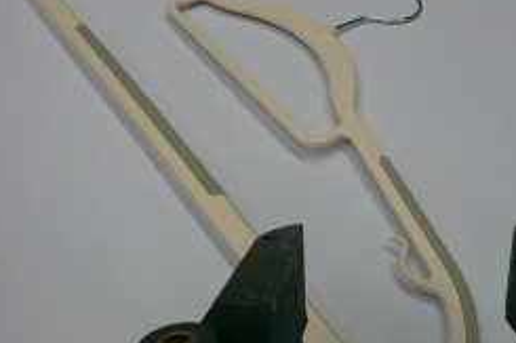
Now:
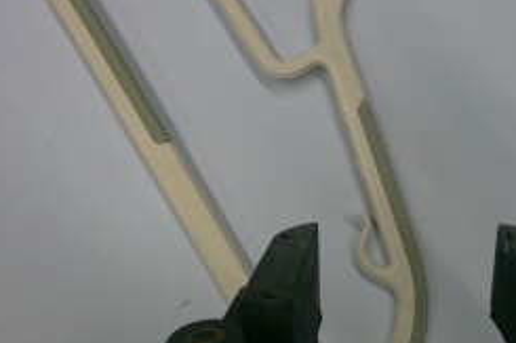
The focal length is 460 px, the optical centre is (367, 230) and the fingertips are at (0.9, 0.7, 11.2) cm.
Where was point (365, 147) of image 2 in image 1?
[391, 187]
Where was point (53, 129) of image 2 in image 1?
[112, 193]
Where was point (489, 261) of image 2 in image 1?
[505, 263]
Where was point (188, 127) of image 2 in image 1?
[235, 190]
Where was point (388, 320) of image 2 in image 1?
[440, 327]
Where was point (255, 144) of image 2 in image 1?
[295, 195]
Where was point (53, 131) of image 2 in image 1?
[112, 195]
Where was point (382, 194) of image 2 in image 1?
[412, 220]
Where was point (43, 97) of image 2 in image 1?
[104, 172]
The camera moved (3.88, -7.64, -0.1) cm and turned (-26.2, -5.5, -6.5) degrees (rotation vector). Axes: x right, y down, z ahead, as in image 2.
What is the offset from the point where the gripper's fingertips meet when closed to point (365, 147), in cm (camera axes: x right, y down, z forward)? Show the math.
Same point in image 1: (391, 187)
Lens distortion: small
Corrected for the turn = (391, 187) rotated by (26.2, 5.5, 6.5) degrees = (463, -47)
Parallax in y = -47 - 147 = -194 px
Pixels from centre = -47 - 230 = -277 px
Depth = (focal length * move down - pixels from centre * move ahead) / parallax = (460 * (-7.64) - (-277) * (-0.1)) / (-194) = (-3514.4 - 27.7) / (-194) = -3542.1 / (-194) = 18.3 cm
Right of the camera = (x - centre x) * depth / focal length = (365 - 367) * 18.3 / 460 = -0.1 cm
Down from the camera = (y - centre y) * depth / focal length = (147 - 230) * 18.3 / 460 = -3.3 cm
Offset = (right, down, depth) - fingertips = (-0.1, -3.3, 18.3) - (0.9, 0.7, 11.2) = (-1.0, -4.0, 7.1) cm
Would the fingertips close on that exact spot? no
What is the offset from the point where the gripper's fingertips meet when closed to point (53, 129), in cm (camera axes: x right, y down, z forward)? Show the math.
Same point in image 1: (112, 193)
Lens distortion: small
Corrected for the turn = (112, 193) rotated by (26.2, 5.5, 6.5) degrees = (149, -68)
Parallax in y = -68 - 129 = -197 px
Pixels from centre = -68 - 230 = -298 px
Depth = (focal length * move down - pixels from centre * move ahead) / parallax = (460 * (-7.64) - (-298) * (-0.1)) / (-197) = (-3514.4 - 29.8) / (-197) = -3544.2 / (-197) = 18.0 cm
Right of the camera = (x - centre x) * depth / focal length = (53 - 367) * 18.0 / 460 = -12.3 cm
Down from the camera = (y - centre y) * depth / focal length = (129 - 230) * 18.0 / 460 = -4.0 cm
Offset = (right, down, depth) - fingertips = (-12.3, -4.0, 18.0) - (0.9, 0.7, 11.2) = (-13.2, -4.7, 6.8) cm
Would the fingertips close on that exact spot? no
